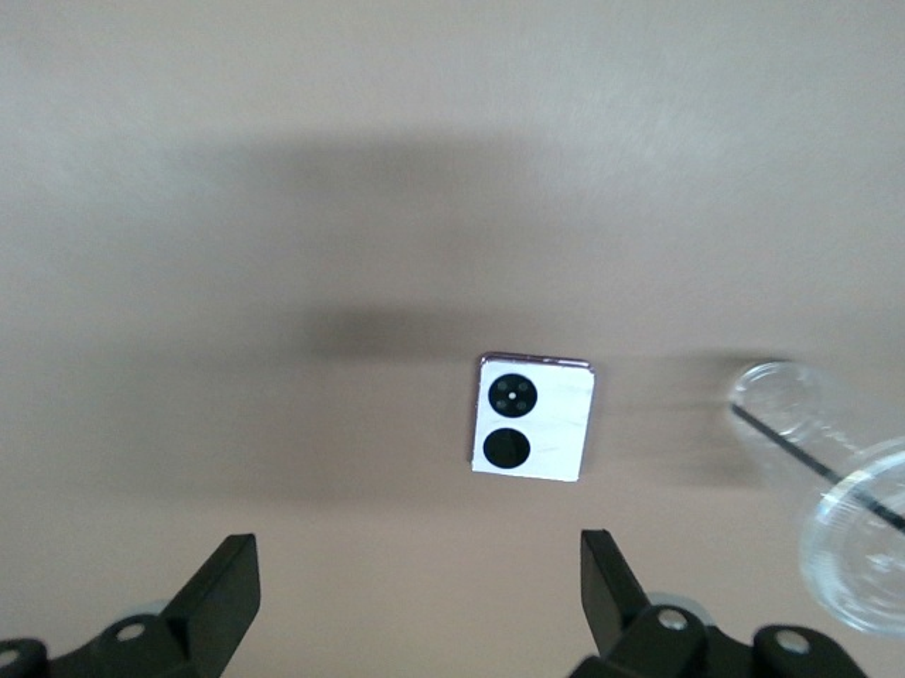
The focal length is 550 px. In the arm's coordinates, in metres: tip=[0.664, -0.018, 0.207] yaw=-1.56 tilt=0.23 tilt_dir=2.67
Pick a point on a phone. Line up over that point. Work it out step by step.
Phone: at (535, 399)
Where the gripper would land: (471, 329)
Error right in the picture ≈ 0.045 m
Error up in the picture ≈ -0.045 m
Picture right, in the arm's axes = (cos(yaw), sin(yaw)) = (cos(-1.56), sin(-1.56)) = (0.011, -1.000)
Picture up, in the arm's axes = (-sin(yaw), cos(yaw)) = (1.000, 0.011)
Move = error right × picture right + error up × picture up = 0.045 × (0.011, -1.000) + (-0.045) × (1.000, 0.011) = (-0.045, -0.045) m
New position = tip + move = (0.664, -0.018) + (-0.045, -0.045) = (0.619, -0.063) m
Distance to move = √((-0.045)² + (-0.045)²) = 0.064 m
Already lined up (within 0.02 m)? 0.064 ≥ 0.02, so no
